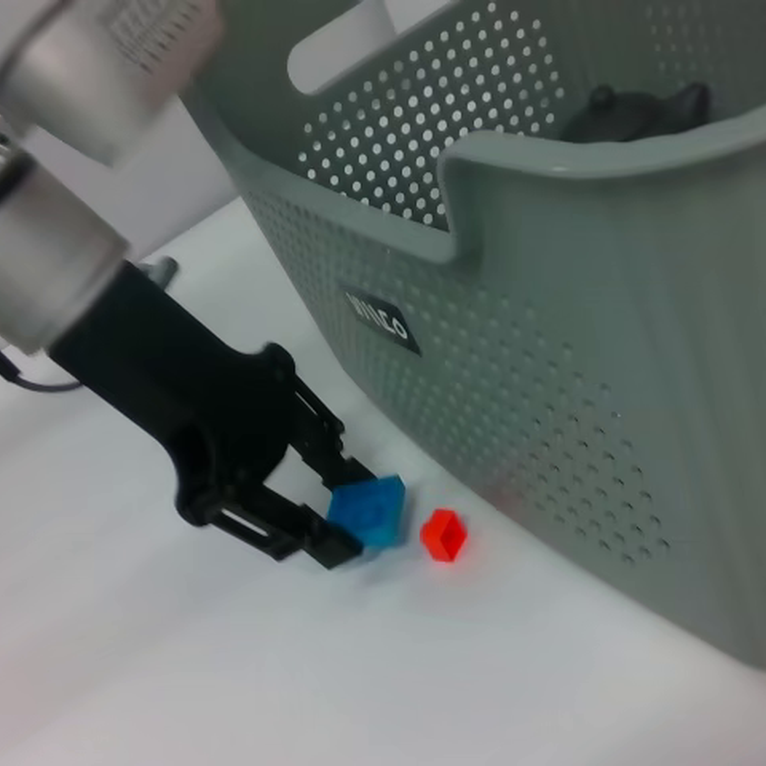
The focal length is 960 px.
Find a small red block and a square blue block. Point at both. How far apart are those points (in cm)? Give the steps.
Small red block: pixel (444, 533), depth ≈ 38.6 cm
Square blue block: pixel (366, 509), depth ≈ 40.8 cm
Gap across the image ≈ 3.2 cm
Depth gap = 40.8 - 38.6 = 2.2 cm
Straight-line distance = √(gap across the image² + depth gap²) = √(3.2² + 2.2²) = 3.9 cm
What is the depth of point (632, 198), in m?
0.184
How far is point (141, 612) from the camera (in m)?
0.450
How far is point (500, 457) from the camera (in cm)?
34.0
